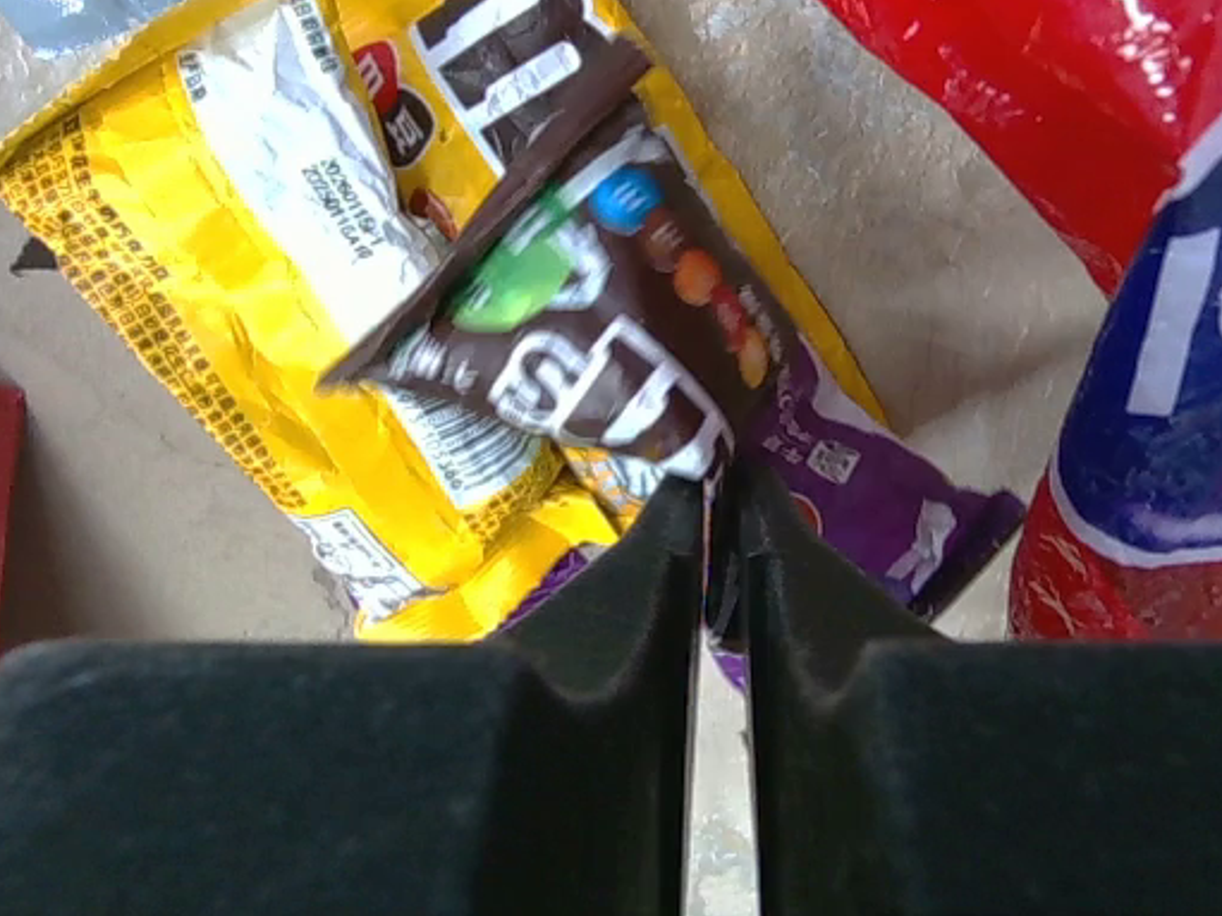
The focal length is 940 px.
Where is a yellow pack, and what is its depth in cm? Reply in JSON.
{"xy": [204, 185], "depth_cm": 13.0}
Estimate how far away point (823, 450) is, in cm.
14.6
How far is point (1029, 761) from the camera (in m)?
0.032
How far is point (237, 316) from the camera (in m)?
0.140
